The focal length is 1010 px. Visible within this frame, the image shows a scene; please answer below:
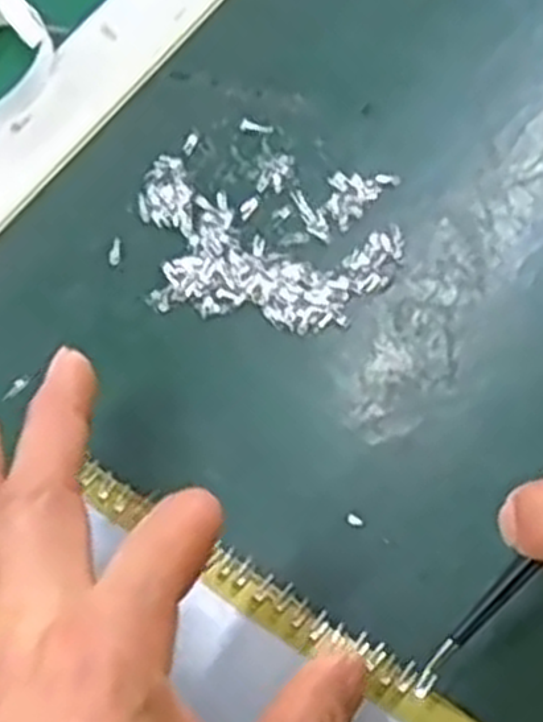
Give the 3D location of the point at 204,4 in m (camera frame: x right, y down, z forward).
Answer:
(-0.028, -0.149, 0.428)

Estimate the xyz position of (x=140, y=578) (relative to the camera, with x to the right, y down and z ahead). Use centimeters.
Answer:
(-3.0, 5.0, 23.1)

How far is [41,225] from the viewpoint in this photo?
0.383m

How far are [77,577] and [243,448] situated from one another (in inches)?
3.68

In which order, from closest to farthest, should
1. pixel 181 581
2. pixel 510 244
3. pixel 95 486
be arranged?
1. pixel 181 581
2. pixel 95 486
3. pixel 510 244

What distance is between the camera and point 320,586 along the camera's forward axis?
12.24 inches

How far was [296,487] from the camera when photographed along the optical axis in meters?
0.329

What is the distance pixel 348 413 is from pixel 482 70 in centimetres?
15.5

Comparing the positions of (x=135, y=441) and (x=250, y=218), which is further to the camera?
(x=250, y=218)

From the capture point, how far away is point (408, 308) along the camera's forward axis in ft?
1.170

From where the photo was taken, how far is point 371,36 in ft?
1.349

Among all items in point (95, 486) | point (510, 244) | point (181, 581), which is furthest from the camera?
point (510, 244)

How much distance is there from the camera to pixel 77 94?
0.406 meters

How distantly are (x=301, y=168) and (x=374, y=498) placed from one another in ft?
0.441

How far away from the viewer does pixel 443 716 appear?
288 millimetres

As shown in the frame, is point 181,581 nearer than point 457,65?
Yes

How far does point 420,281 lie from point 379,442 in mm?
64

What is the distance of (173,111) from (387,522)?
187 mm

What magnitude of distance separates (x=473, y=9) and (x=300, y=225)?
0.122 m

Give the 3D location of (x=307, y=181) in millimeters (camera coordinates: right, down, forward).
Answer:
(14, -68, 383)

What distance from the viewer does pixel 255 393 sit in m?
0.345

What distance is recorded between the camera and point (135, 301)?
1.200 ft
